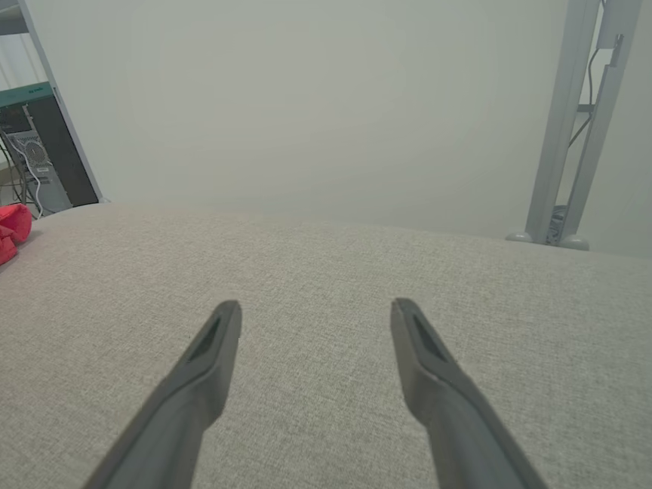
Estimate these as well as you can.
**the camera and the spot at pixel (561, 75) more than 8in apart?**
yes

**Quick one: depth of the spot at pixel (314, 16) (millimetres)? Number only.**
549

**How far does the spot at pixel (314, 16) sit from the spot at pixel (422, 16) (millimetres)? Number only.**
151

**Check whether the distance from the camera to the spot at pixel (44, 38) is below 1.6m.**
yes

